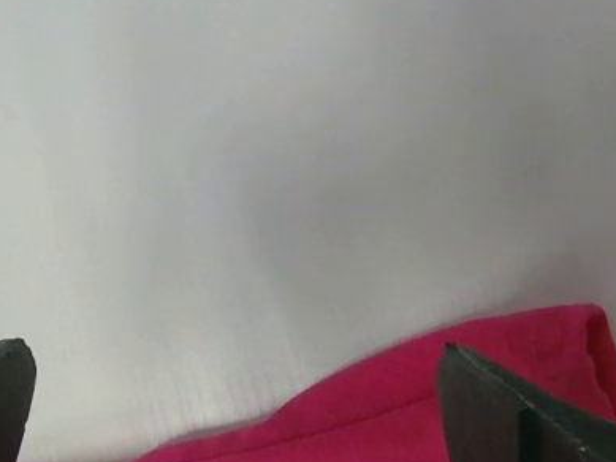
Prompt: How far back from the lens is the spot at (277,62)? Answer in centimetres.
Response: roughly 19.7 centimetres

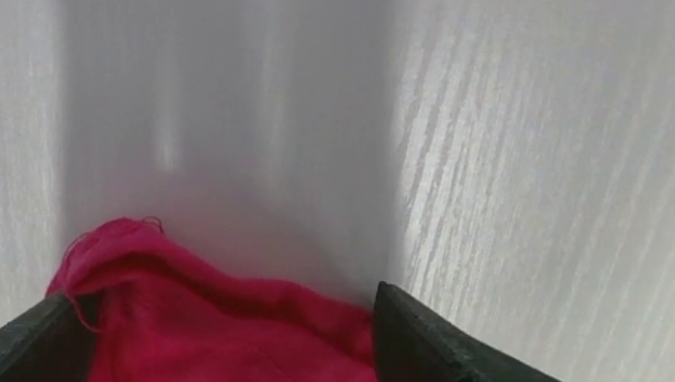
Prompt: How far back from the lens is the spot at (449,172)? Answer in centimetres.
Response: roughly 14.2 centimetres

